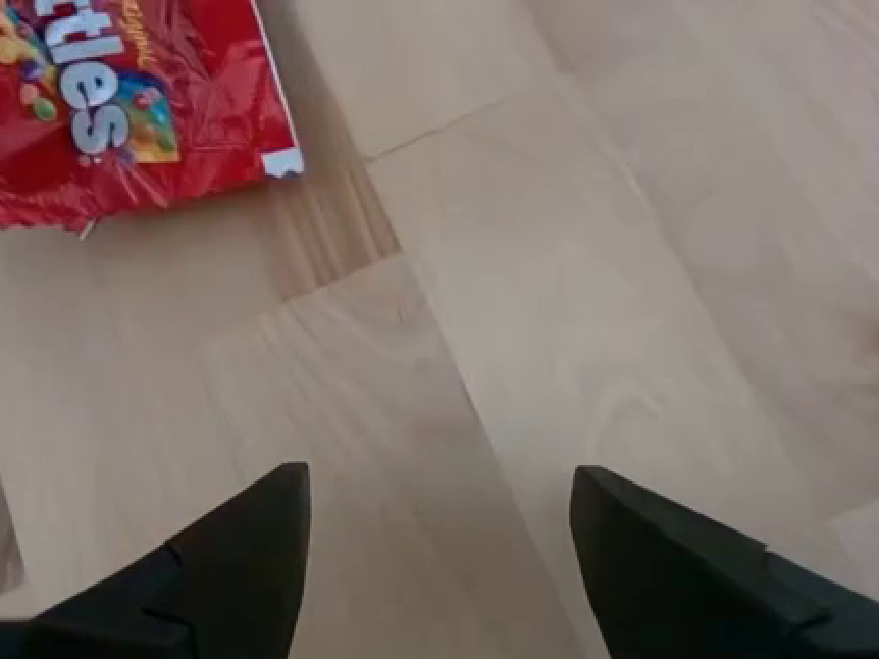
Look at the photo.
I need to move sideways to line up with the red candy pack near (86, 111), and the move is sixty-eight millimetres left.
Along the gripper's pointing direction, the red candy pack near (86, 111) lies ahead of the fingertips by thirty-nine millimetres.
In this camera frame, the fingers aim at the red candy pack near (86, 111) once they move up.
